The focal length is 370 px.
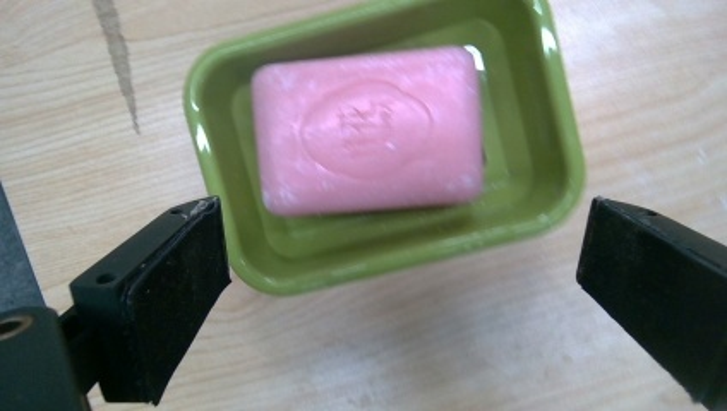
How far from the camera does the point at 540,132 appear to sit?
13.3cm

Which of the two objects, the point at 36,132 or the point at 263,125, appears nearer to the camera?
the point at 263,125

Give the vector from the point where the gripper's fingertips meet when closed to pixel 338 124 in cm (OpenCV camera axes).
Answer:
(-1.8, -2.9, 1.0)

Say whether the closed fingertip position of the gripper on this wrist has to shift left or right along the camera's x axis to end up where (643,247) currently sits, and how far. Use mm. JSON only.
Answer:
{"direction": "right", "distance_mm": 45}

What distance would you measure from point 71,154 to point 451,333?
0.194m

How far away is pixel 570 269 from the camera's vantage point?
163mm

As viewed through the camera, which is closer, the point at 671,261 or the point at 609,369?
the point at 671,261

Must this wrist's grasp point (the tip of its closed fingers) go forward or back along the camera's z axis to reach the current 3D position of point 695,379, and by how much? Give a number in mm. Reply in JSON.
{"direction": "back", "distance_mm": 48}

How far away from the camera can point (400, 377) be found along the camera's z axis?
170mm

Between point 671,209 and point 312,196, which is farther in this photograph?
point 671,209

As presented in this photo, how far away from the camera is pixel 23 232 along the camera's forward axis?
17.6cm

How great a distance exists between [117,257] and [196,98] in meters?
0.080

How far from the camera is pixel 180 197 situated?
0.169 meters

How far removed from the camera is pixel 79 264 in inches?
6.89

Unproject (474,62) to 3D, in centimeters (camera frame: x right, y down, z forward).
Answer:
(3.6, -4.7, 12.1)

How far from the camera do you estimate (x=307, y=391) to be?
0.173 metres

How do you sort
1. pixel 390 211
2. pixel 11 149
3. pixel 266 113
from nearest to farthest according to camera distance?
pixel 266 113, pixel 390 211, pixel 11 149

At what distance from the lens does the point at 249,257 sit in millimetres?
134

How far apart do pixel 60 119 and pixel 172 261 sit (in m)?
0.154

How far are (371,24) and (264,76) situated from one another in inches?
1.62

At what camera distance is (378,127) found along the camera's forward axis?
0.396 ft

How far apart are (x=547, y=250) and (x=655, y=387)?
0.079 metres

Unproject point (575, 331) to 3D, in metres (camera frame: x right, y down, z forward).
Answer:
(0.094, 0.056, 0.165)

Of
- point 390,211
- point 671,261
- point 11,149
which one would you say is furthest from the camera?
point 11,149

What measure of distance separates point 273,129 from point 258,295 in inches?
3.31

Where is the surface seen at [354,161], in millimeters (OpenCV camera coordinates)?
(-3, -14, 122)

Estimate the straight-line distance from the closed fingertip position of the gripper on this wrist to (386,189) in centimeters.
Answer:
1.4
